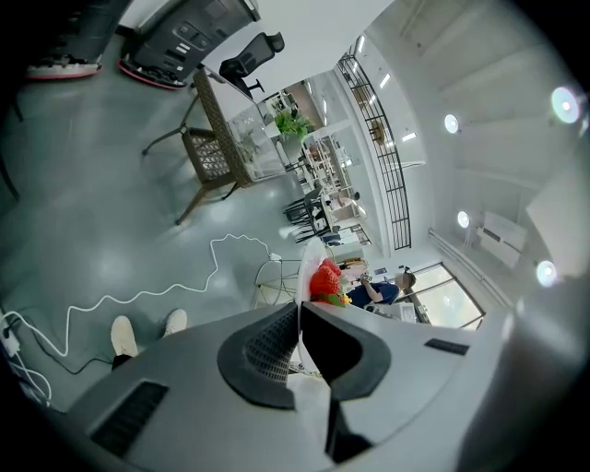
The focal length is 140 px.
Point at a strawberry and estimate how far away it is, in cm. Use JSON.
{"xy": [324, 280], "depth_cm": 13.1}
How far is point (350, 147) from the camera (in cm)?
430.5
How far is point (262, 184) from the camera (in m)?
2.077
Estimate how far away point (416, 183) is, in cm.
421.3
